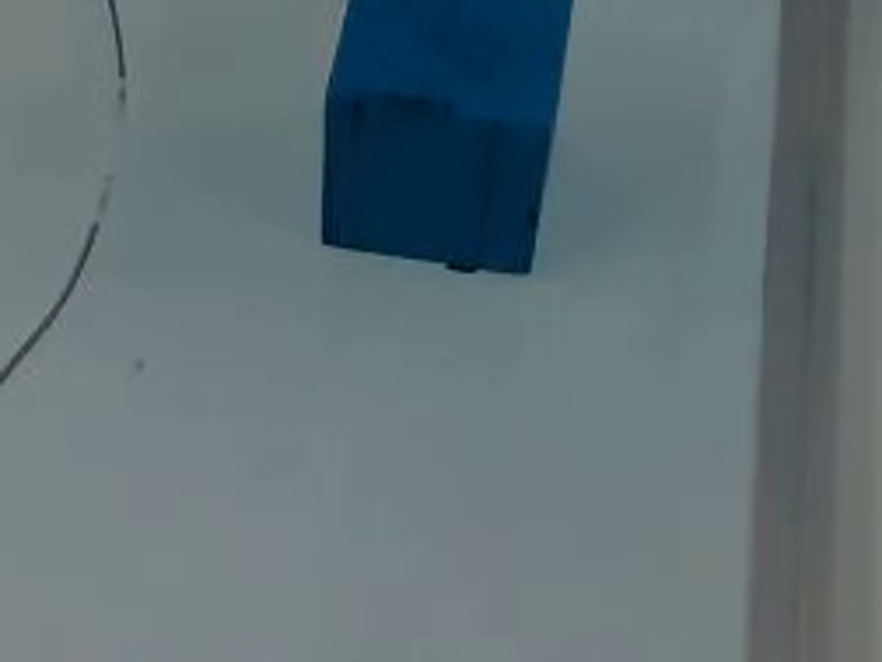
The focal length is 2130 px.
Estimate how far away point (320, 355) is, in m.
0.48
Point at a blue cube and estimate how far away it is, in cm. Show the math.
Pixel: (453, 40)
Edge pixels: (327, 91), (552, 126)
Apparent span = sqrt((552 - 327)**2 + (126 - 91)**2) = 228 px
Real span ~ 4.9 cm
Depth = focal length * real span / apparent span = 2130 * 4.9 / 228 = 45.8 cm
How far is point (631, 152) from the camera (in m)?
0.52
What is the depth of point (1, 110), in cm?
52.7
